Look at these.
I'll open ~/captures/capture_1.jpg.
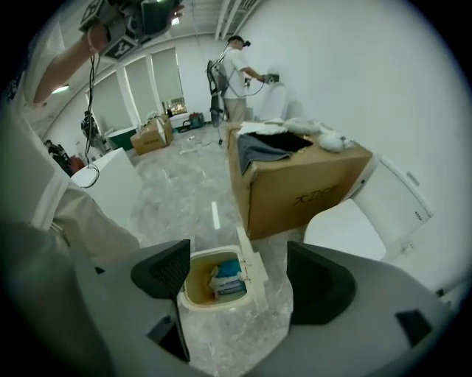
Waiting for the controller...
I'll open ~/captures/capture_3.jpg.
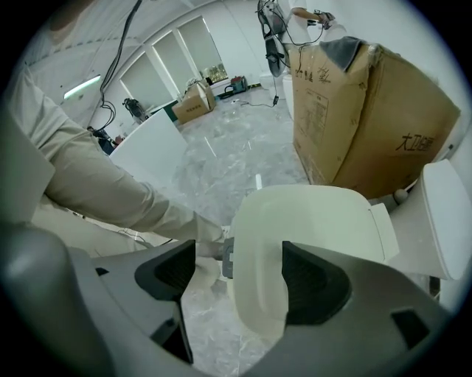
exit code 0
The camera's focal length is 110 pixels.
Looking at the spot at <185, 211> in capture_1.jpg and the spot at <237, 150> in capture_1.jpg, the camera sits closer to the spot at <237, 150> in capture_1.jpg.
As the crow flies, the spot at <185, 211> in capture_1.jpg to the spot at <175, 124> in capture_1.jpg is 2.96m.
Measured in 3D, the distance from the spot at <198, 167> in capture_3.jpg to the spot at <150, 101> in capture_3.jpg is 3.53m.
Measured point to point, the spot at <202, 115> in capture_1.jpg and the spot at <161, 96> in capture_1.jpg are 1.28m apart.
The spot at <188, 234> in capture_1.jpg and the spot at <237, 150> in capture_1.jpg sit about 0.74m from each other.
